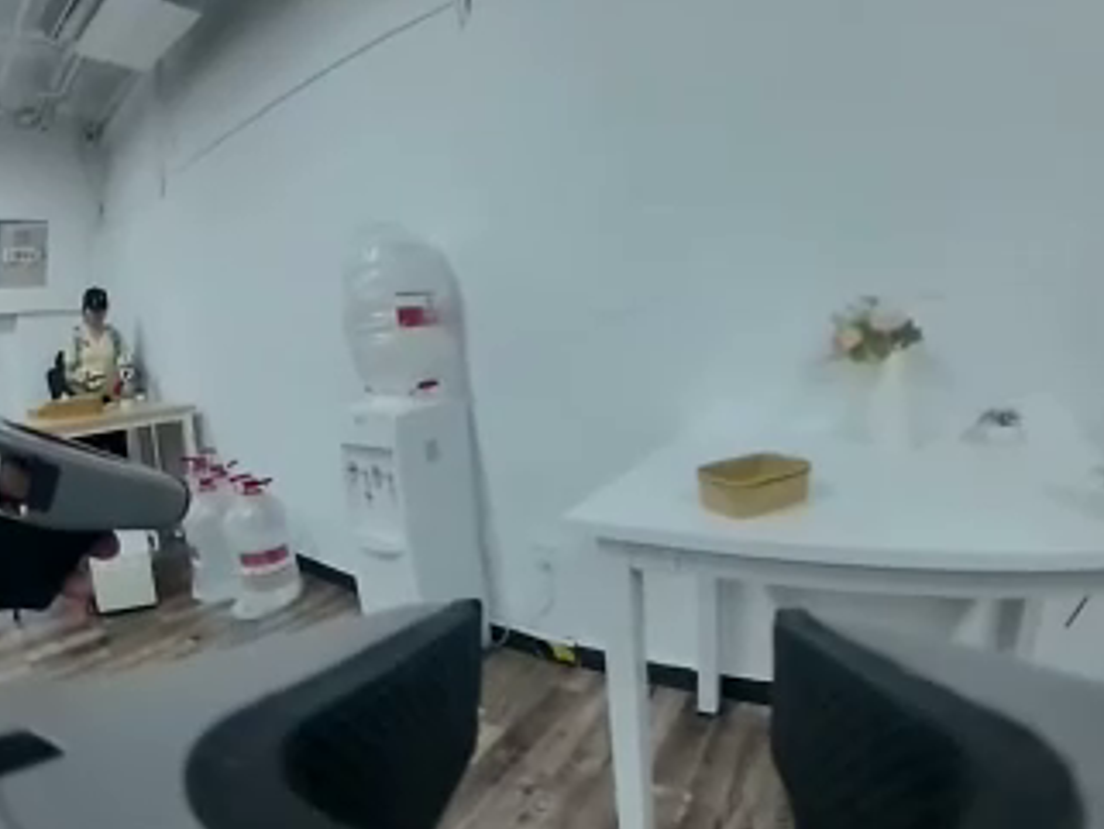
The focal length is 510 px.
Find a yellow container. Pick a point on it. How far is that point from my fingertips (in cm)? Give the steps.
Where the fingertips would meet: pixel (593, 596), depth ≈ 10.7 cm
Yellow container: pixel (741, 490), depth ≈ 67.0 cm
Ahead = object depth − fingertip depth = 67.0 − 10.7 = 56.3 cm
Right of the fingertips ≈ 16.1 cm
Down from the fingertips ≈ 13.0 cm
Total distance = √(ahead² + right² + down²) = √(56.3² + 16.1² + 13.0²) = 60.0 cm
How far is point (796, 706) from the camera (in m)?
0.080
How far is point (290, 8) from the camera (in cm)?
184.5
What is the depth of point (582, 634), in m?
1.434
